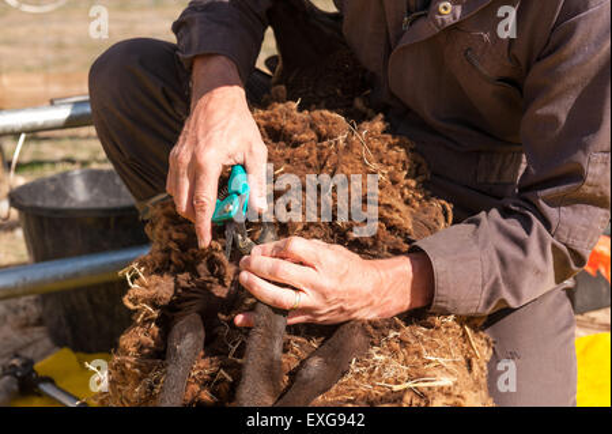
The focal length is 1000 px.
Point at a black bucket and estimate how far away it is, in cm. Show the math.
Location: (78, 234)
Endpoints: (71, 172), (91, 351)
Apparent span = √((91 - 71)² + (351 - 172)²) = 180 px
Real span ≈ 28.0 cm
Depth = focal length × real span / apparent span = 1000 × 28.0 / 180 = 155.6 cm
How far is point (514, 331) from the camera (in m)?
1.043
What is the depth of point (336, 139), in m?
1.023
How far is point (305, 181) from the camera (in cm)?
99.1
